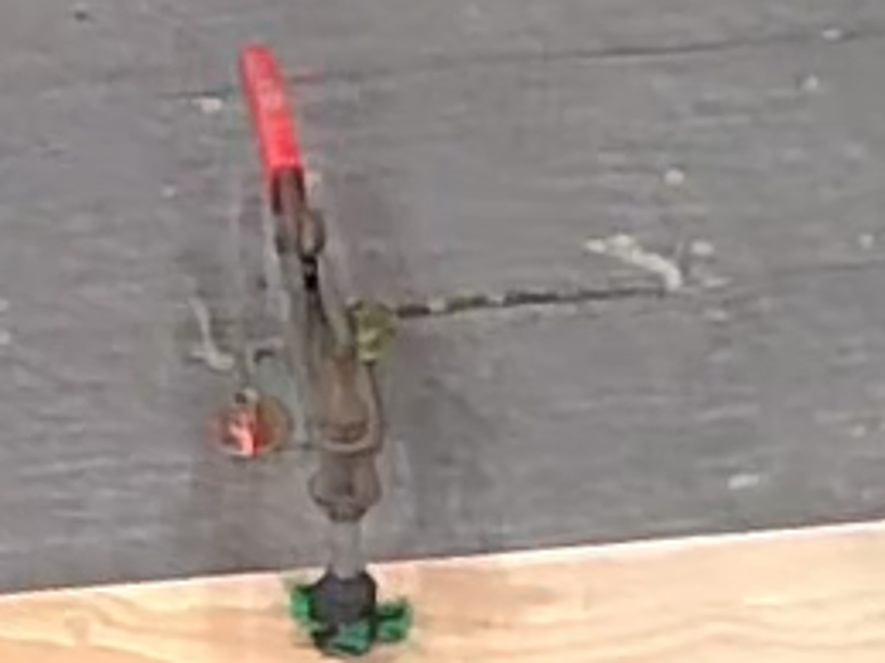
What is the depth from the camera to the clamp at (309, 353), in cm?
74.8
